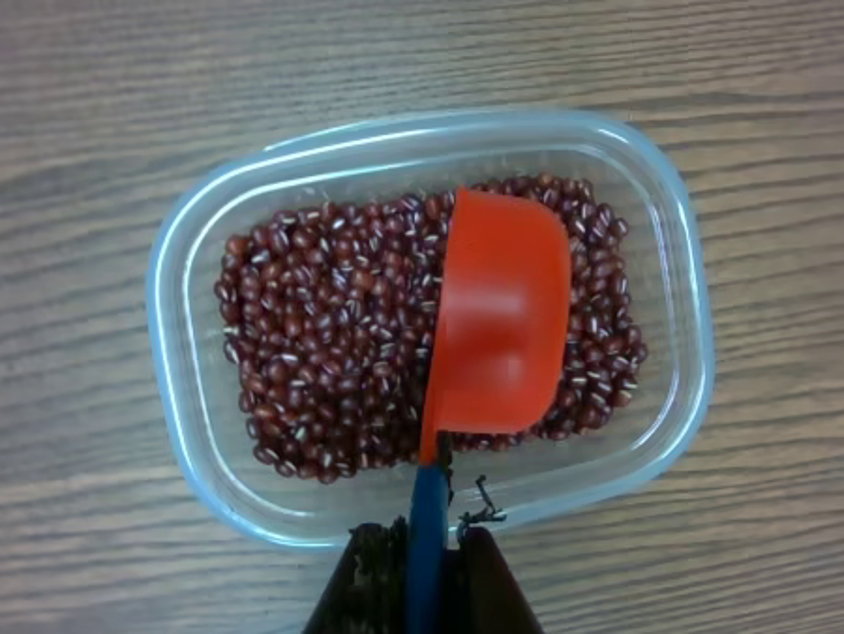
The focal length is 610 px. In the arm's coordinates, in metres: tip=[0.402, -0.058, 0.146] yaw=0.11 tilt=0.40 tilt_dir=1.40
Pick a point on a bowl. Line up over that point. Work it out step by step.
Bowl: at (383, 158)
Where the gripper would land: (405, 419)
Error right in the image ≈ -0.008 m
Error up in the image ≈ 0.081 m
Image right, in the arm's axes = (cos(yaw), sin(yaw)) = (cos(0.11), sin(0.11)) = (0.994, 0.110)
Image up, in the arm's axes = (-sin(yaw), cos(yaw)) = (-0.110, 0.994)
Move = error right × image right + error up × image up = -0.008 × (0.994, 0.110) + 0.081 × (-0.110, 0.994) = (-0.017, 0.080) m
New position = tip + move = (0.402, -0.058) + (-0.017, 0.080) = (0.385, 0.022) m
Length of the move = √((-0.017)² + 0.080²) = 0.082 m
Lined up before the move (within 0.02 m)? 0.082 ≥ 0.02, so no
